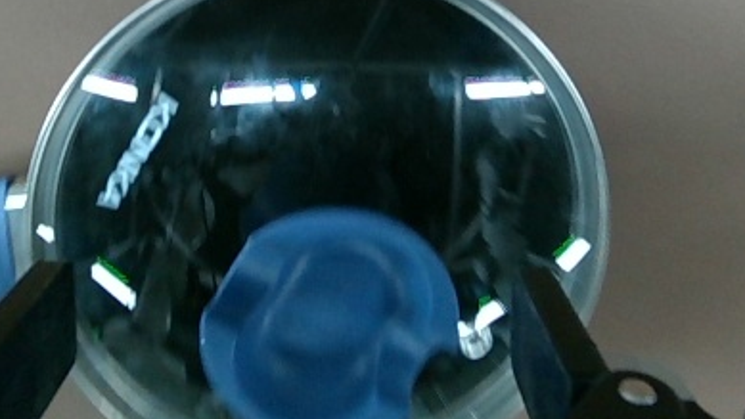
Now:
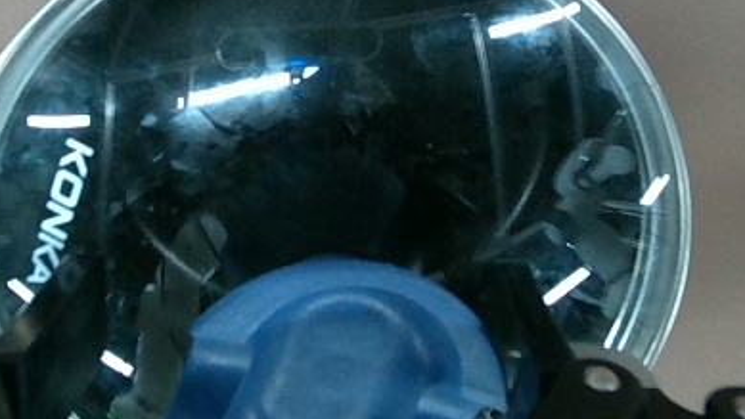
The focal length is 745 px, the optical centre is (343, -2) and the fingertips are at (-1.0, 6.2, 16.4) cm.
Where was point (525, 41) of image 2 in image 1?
[493, 105]
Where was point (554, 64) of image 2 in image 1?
[515, 127]
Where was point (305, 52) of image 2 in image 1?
[320, 78]
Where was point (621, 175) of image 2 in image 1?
[554, 219]
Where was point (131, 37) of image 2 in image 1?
[201, 38]
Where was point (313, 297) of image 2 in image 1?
[326, 236]
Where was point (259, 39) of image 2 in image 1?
[289, 60]
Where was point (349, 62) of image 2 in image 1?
[353, 93]
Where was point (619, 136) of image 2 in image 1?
[560, 185]
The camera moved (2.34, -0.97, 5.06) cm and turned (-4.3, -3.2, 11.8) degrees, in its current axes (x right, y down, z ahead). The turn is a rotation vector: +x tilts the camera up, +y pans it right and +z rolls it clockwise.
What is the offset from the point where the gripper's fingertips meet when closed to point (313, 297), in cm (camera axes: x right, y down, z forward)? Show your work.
In image 1: (326, 236)
Lens distortion: small
Without the rotation = (326, 236) rotated by (4.3, 3.2, -11.8) degrees = (410, 171)
Disparity in y = 171 - 297 = -126 px
Pixels from centre = 171 - (-2) = 173 px
Depth = (focal length * move down - pixels from centre * move ahead) / disparity = (745 * (-0.97) - 173 * 5.06) / (-126) = (-722.65 - 875.38) / (-126) = -1598.03 / (-126) = 12.7 cm
Right of the camera = (x - centre x) * depth / focal length = (313 - 343) * 12.7 / 745 = -0.5 cm
Down from the camera = (y - centre y) * depth / focal length = (297 - (-2)) * 12.7 / 745 = 5.1 cm
Offset = (right, down, depth) - fingertips = (-0.5, 5.1, 12.7) - (-1.0, 6.2, 16.4) = (0.5, -1.1, -3.7) cm
If I closed now, would that point be between the fingertips? maybe
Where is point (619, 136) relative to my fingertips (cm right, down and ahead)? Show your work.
In image 1: (560, 185)
Lens distortion: small
Without the rotation = (560, 185) rotated by (4.3, 3.2, -11.8) degrees = (631, 77)
Disparity in y = 77 - 136 = -59 px
Pixels from centre = 77 - (-2) = 79 px
Depth = (focal length * move down - pixels from centre * move ahead) / disparity = (745 * (-0.97) - 79 * 5.06) / (-59) = (-722.65 - 399.74) / (-59) = -1122.39 / (-59) = 19.0 cm
Right of the camera = (x - centre x) * depth / focal length = (619 - 343) * 19.0 / 745 = 7.0 cm
Down from the camera = (y - centre y) * depth / focal length = (136 - (-2)) * 19.0 / 745 = 3.5 cm
Offset = (right, down, depth) - fingertips = (7.0, 3.5, 19.0) - (-1.0, 6.2, 16.4) = (8.0, -2.7, 2.6) cm
If I closed now, would that point be between the fingertips? no
